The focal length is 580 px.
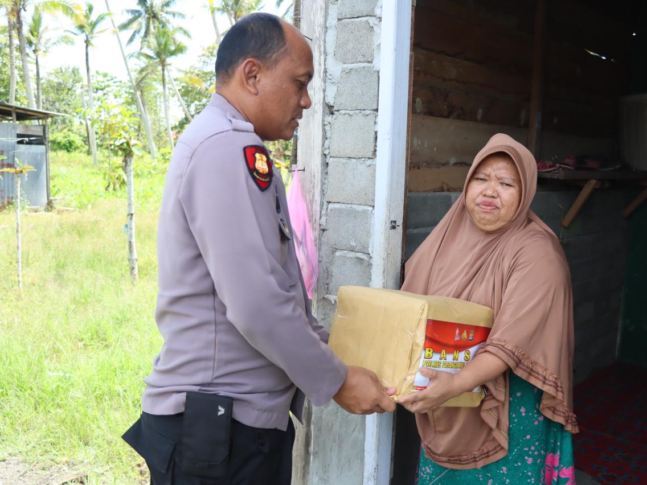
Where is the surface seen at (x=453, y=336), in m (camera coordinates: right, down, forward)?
(0.39, 0.29, 1.76)

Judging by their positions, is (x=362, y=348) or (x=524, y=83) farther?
(x=524, y=83)

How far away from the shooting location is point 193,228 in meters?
1.37

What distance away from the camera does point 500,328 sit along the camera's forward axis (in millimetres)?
1812

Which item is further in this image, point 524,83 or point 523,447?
point 524,83

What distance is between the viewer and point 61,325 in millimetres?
5412

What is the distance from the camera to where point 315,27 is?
2390mm

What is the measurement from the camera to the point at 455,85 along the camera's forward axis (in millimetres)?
2926

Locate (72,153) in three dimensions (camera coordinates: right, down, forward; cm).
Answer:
(-1127, -398, 2603)

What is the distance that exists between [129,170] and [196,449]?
21.3 feet

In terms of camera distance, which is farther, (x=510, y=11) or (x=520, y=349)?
(x=510, y=11)

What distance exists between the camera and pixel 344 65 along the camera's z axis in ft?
7.63

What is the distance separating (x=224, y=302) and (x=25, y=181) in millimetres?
14341

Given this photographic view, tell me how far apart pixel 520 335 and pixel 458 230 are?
0.51m

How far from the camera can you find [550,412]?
1904mm

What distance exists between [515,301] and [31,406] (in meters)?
3.40

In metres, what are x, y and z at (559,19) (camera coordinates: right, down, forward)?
(1.57, -1.49, 3.90)

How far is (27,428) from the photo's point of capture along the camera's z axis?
372 centimetres

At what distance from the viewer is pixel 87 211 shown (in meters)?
13.8

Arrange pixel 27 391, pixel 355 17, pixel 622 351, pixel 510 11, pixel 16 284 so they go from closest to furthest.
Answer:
pixel 355 17 < pixel 510 11 < pixel 27 391 < pixel 622 351 < pixel 16 284

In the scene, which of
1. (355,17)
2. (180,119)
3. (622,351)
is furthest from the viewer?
(180,119)

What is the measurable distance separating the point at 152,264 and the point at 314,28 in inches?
260

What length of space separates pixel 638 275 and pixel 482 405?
4062mm
